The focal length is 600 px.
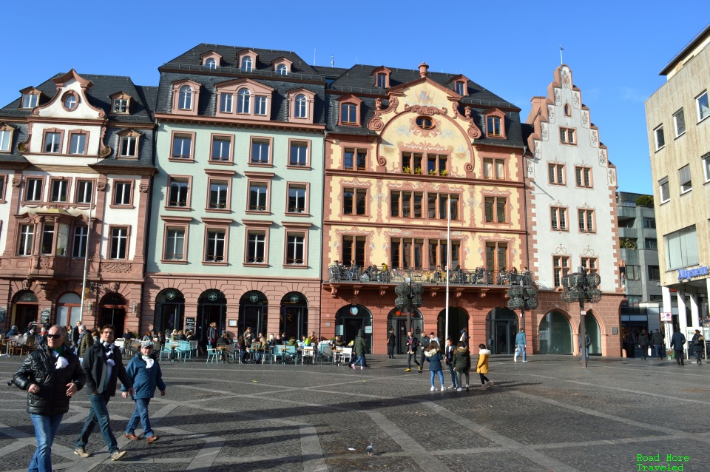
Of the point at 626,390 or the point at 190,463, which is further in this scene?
the point at 626,390

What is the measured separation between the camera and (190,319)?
1387 inches

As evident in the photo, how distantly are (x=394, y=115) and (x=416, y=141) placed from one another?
7.34 feet

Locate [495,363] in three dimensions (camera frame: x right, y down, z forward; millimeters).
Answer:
(6960, 6303, 29766)

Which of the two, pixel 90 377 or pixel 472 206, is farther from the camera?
pixel 472 206

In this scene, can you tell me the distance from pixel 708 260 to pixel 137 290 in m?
31.9

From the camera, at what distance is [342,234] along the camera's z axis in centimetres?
3788

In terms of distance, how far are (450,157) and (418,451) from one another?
107 feet

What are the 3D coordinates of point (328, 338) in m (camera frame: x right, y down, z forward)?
(-1.58, 6.18, 36.34)

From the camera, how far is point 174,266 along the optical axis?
35.8m

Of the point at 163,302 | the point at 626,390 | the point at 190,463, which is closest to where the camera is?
the point at 190,463

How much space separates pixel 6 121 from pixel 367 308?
2450cm

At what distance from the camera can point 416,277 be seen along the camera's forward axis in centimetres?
3747

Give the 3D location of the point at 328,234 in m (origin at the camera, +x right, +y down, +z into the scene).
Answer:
(-1.64, -0.12, 37.72)

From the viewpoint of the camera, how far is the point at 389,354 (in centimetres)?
3356

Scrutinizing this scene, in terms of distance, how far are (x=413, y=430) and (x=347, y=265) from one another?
85.6 feet

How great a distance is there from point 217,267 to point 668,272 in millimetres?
27609

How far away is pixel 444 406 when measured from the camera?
48.1 feet

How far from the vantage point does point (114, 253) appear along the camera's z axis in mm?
35344

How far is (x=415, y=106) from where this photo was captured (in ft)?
132

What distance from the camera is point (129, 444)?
9.87 m

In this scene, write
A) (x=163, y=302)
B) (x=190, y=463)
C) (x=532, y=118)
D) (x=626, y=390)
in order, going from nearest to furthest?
(x=190, y=463) < (x=626, y=390) < (x=163, y=302) < (x=532, y=118)
